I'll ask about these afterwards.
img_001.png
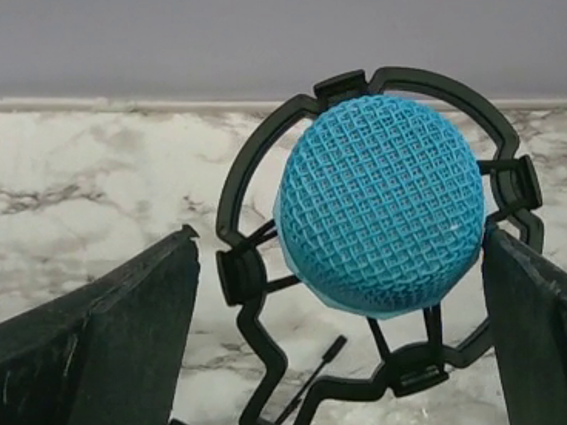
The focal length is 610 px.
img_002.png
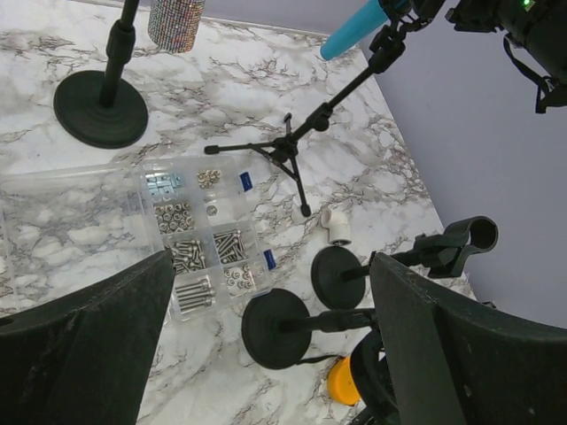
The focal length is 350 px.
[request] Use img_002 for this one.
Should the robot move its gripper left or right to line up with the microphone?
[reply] Left.
